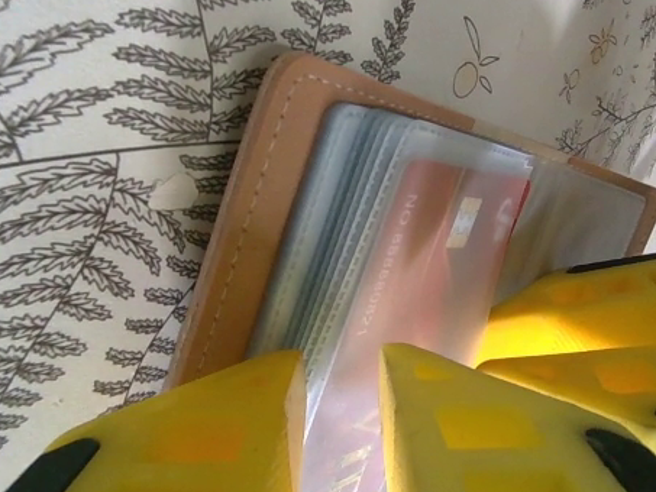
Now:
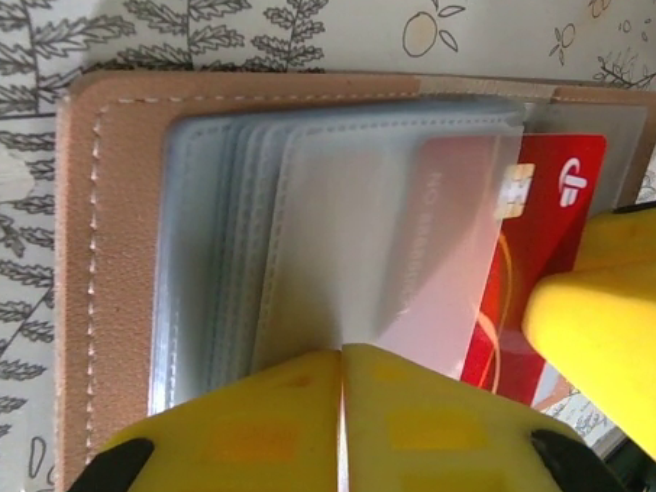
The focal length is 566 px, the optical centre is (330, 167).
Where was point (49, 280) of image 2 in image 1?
[197, 271]
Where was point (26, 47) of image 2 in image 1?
[207, 91]
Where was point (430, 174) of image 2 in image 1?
[477, 193]
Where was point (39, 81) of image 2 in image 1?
[212, 117]
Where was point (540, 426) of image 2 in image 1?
on the gripper
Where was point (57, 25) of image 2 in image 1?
[228, 75]
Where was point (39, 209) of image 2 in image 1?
[199, 215]
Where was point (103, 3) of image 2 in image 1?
[259, 59]
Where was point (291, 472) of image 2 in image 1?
on the gripper
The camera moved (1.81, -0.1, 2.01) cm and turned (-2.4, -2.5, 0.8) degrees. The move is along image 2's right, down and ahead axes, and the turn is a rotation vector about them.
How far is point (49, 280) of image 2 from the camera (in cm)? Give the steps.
Same point in image 1: (197, 271)
Lens distortion: small
Corrected for the turn = (197, 271) rotated by (2.4, 2.5, -0.8) degrees = (225, 247)
Shift in x = 225 - 49 = 176 px
Pixels from centre = 225 - 330 = -105 px
Depth = (focal length * move right - pixels from centre * move ahead) / shift = (566 * 1.81 - (-105) * 2.01) / 176 = (1024.46 - (-211.05)) / 176 = 1235.51 / 176 = 7.0 cm
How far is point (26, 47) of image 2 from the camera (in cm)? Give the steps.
Same point in image 1: (207, 91)
Lens distortion: small
Corrected for the turn = (207, 91) rotated by (2.4, 2.5, -0.8) degrees = (231, 69)
Shift in x = 231 - 26 = 205 px
Pixels from centre = 231 - 330 = -99 px
Depth = (focal length * move right - pixels from centre * move ahead) / shift = (566 * 1.81 - (-99) * 2.01) / 205 = (1024.46 - (-198.99)) / 205 = 1223.45 / 205 = 6.0 cm
